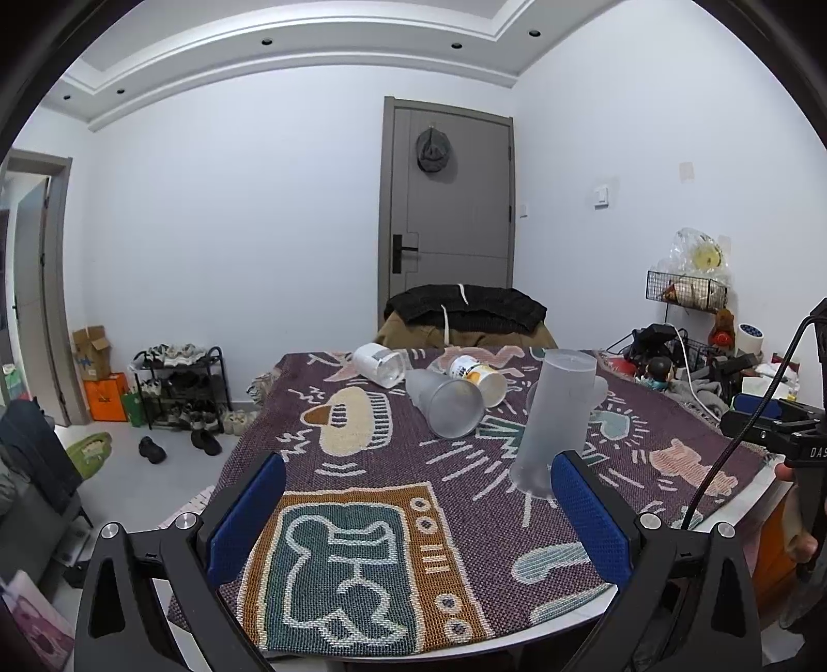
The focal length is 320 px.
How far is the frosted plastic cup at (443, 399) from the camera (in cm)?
44.0
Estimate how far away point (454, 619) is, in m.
0.17
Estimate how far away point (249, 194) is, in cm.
153.2
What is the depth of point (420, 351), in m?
0.71
